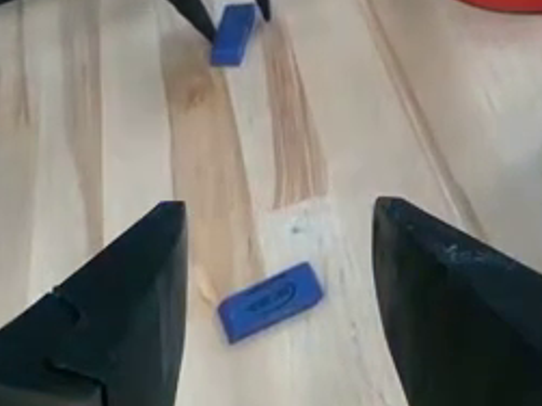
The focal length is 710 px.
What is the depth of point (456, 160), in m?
0.349
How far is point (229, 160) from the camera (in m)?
0.398
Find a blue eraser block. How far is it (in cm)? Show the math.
Location: (288, 292)
Edges: (223, 324), (317, 279)
Span in pixels = sqrt((317 - 223)^2 + (324 - 279)^2) = 104 px
True span: about 4.8 cm
Distance = focal length * true span / span in pixels = 710 * 4.8 / 104 = 32.8 cm
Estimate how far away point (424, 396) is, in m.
0.089
